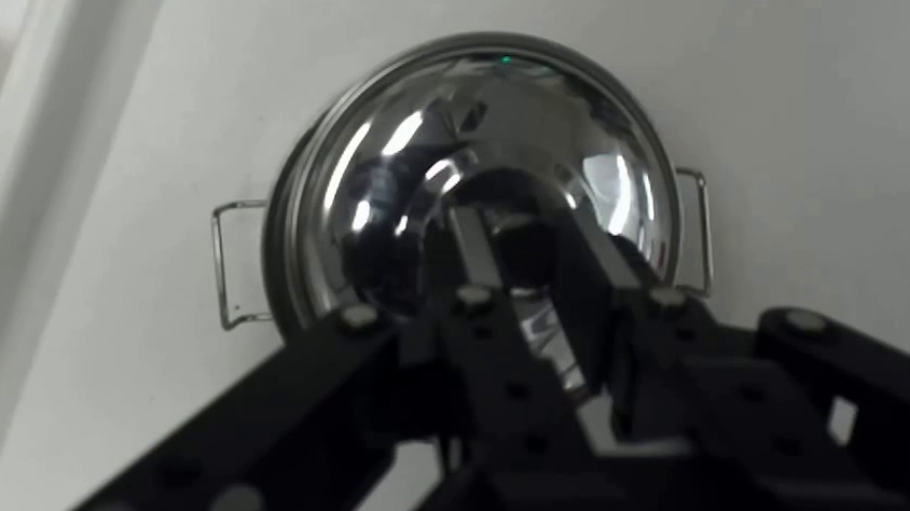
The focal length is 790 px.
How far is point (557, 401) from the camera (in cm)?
9.6
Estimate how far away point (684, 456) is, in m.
0.10
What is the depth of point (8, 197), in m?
0.23
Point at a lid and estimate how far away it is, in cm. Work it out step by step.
Pixel: (490, 122)
Edges: (272, 197), (660, 145)
Apparent size = sqrt((660 - 272)^2 + (197 - 145)^2) = 391 px
True size ≈ 9.5 cm
Depth = focal length * true size / apparent size = 790 * 9.5 / 391 = 19.2 cm
